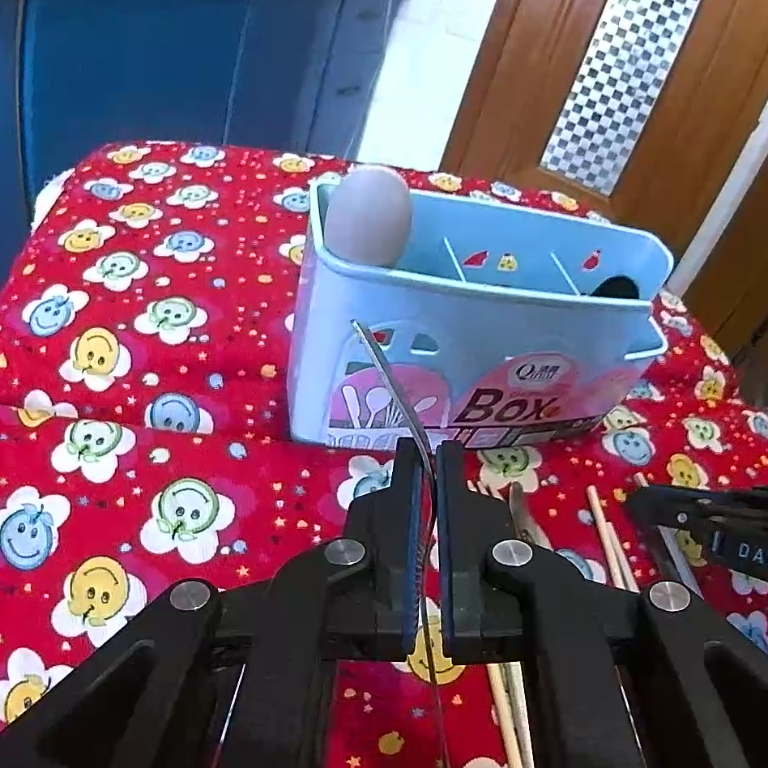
The breadth of the white spoon is about 1.0 in.
The distance between the lens and the white spoon is 5.8 in.
Comparing the red smiley tablecloth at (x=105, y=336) and the light blue utensil box, the more distant object is the red smiley tablecloth.
The distance from the wooden door at (x=640, y=12) to the white spoon at (x=369, y=212) is 58.5 in.
